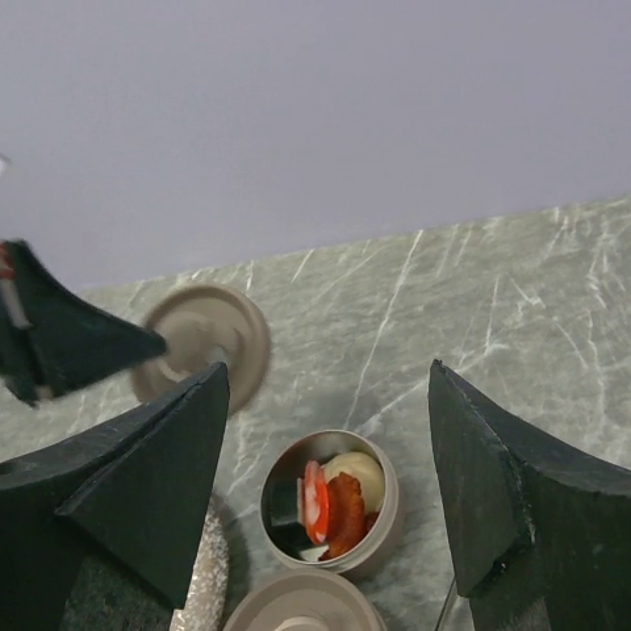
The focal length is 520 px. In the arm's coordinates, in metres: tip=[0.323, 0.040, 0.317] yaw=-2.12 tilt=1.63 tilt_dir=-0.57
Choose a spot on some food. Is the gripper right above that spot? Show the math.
Food: pixel (341, 500)
Where the gripper would land: (486, 623)
Error right in the picture: about -0.087 m
Error up in the picture: about 0.078 m
Picture right, in the arm's axes = (cos(yaw), sin(yaw)) = (cos(-2.12), sin(-2.12)) = (-0.522, -0.853)
Picture up, in the arm's axes = (-sin(yaw), cos(yaw)) = (0.853, -0.522)
Move = error right * picture right + error up * picture up = -0.087 * (-0.522, -0.853) + 0.078 * (0.853, -0.522) = (0.112, 0.033) m
New position = tip + move = (0.323, 0.040) + (0.112, 0.033) = (0.435, 0.073) m
Distance to move = sqrt(0.112^2 + 0.033^2) = 0.117 m
Lined up (within 0.02 m)? 0.117 >= 0.02, so no
